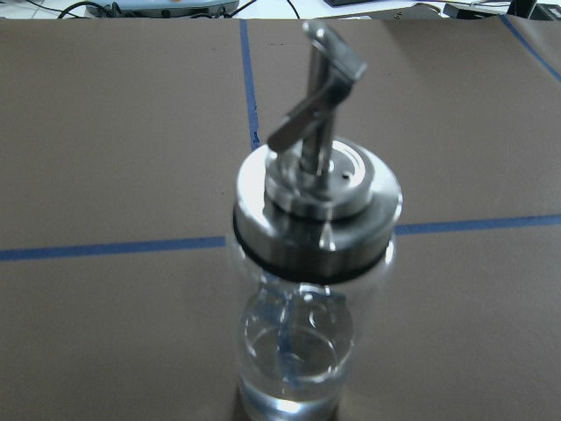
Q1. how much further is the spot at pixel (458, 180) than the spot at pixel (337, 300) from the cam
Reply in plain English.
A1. 23.4cm, approximately.

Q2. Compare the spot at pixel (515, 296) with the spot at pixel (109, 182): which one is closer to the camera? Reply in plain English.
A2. The spot at pixel (515, 296).

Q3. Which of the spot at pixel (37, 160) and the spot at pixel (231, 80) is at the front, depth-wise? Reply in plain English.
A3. The closer one is the spot at pixel (37, 160).

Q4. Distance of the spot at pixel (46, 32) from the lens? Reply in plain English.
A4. 52.2cm from the camera.

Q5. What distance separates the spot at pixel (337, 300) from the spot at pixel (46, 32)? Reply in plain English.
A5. The distance is about 56.1cm.

